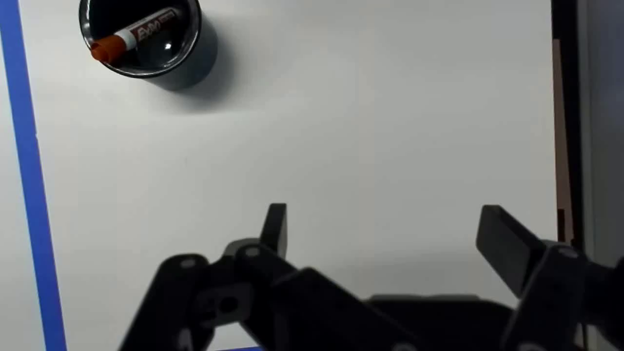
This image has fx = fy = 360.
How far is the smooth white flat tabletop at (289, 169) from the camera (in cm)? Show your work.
Actual size ≈ 59.9 cm
Edges: (44, 176), (553, 163)
Apparent size = sqrt((553 - 44)^2 + (176 - 163)^2) = 509 px
Distance from the camera = focal length * actual size / apparent size = 360 * 59.9 / 509 = 42.4 cm
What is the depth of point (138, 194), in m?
0.414
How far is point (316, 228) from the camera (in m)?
0.429
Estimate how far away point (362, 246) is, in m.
0.433
